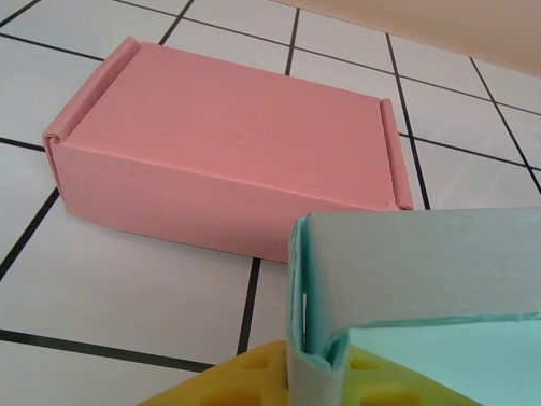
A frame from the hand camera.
In this image, the depth of the finished pink box at pixel <179, 145> is roughly 0.181 metres.
As far as I can tell, the paper box at pixel <458, 266> is 0.066 metres from the camera.
The longest side of the finished pink box at pixel <179, 145> is approximately 0.155 metres.
